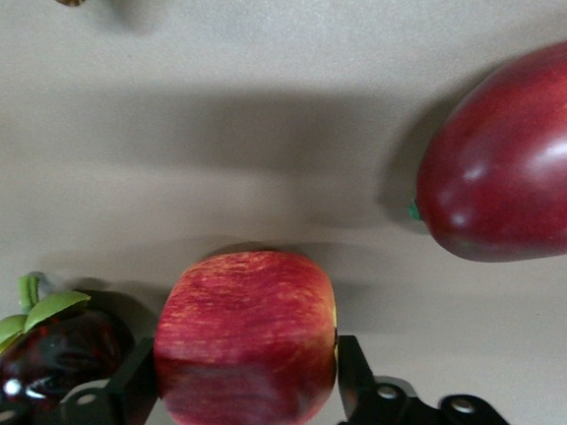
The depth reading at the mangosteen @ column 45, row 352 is 147 millimeters.
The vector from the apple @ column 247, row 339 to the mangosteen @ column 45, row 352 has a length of 84 millimeters.
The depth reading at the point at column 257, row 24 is 138 millimeters.
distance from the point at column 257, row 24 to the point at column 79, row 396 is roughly 135 millimeters
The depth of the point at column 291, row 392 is 129 millimeters.
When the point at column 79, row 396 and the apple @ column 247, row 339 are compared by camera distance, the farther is the apple @ column 247, row 339.
